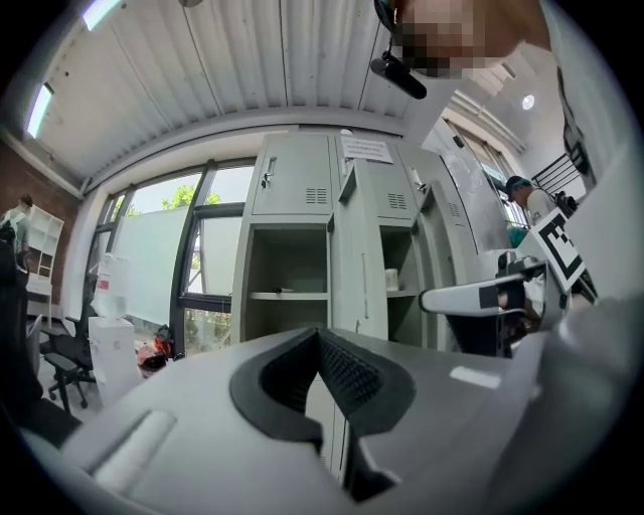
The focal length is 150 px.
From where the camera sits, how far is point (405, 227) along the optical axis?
480 millimetres

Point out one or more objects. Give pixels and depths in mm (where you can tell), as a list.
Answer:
- door (359, 263)
- shelf (286, 295): 399 mm

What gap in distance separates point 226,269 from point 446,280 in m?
1.516

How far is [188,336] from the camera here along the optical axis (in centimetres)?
105.7

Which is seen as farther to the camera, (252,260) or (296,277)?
(296,277)

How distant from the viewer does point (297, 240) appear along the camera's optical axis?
574 millimetres

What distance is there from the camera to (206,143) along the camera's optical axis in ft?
3.842

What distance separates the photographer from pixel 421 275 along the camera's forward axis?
1.402ft

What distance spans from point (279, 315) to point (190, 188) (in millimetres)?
1888

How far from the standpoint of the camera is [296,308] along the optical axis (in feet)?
2.060

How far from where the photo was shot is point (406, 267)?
530 millimetres

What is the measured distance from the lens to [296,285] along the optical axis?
2.137 feet

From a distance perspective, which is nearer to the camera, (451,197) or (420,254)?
(420,254)

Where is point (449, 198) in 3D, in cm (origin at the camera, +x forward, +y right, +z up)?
(53.3, 57.3, 25.3)

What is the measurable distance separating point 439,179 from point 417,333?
2.210 ft

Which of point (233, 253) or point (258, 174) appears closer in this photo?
point (258, 174)

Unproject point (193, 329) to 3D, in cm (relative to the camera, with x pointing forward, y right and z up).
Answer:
(108.7, -118.1, -69.4)

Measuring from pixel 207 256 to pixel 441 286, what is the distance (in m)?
1.689
